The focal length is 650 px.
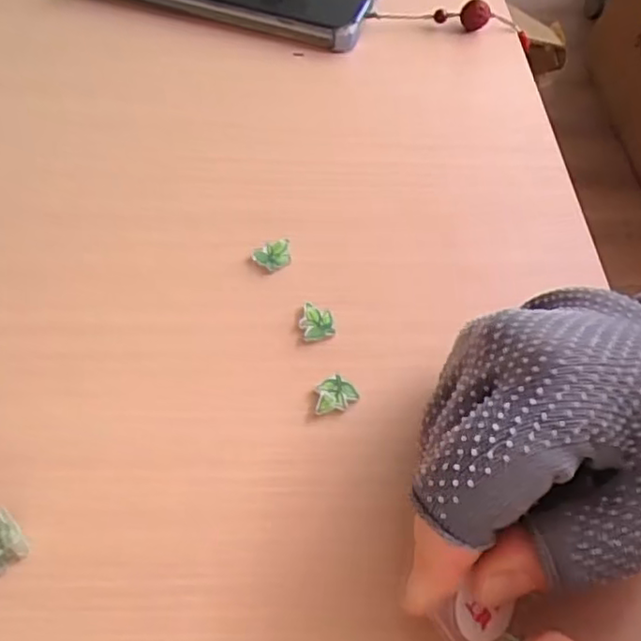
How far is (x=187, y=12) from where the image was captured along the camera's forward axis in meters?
0.37

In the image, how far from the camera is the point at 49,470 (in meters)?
0.21

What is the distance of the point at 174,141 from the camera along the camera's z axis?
31.4 centimetres

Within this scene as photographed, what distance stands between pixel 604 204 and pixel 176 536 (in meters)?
1.30

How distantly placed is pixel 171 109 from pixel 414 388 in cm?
19.3

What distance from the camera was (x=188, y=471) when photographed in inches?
8.51

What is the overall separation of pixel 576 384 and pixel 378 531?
85 mm

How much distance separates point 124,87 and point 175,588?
25.4cm

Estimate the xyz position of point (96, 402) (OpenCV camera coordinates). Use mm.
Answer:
(-79, 29, 228)

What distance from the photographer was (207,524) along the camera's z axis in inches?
8.12

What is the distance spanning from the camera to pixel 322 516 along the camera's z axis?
209 millimetres

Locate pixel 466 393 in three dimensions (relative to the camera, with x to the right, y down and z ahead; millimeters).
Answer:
(40, 20, 179)

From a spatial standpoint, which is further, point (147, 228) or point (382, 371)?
point (147, 228)

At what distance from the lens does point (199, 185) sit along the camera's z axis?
0.967 ft

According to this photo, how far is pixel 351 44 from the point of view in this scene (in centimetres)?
35.9

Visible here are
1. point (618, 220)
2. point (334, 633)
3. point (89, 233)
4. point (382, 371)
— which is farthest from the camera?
point (618, 220)

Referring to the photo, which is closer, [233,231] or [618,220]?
[233,231]

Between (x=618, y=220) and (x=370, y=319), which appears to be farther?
(x=618, y=220)

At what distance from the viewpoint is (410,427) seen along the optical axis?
230 millimetres

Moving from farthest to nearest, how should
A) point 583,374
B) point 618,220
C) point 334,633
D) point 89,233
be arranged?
point 618,220 > point 89,233 > point 334,633 > point 583,374

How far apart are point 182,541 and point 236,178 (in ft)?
0.54

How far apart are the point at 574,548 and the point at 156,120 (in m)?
0.27

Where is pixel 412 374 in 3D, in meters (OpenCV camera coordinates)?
(0.035, 0.020, 0.242)
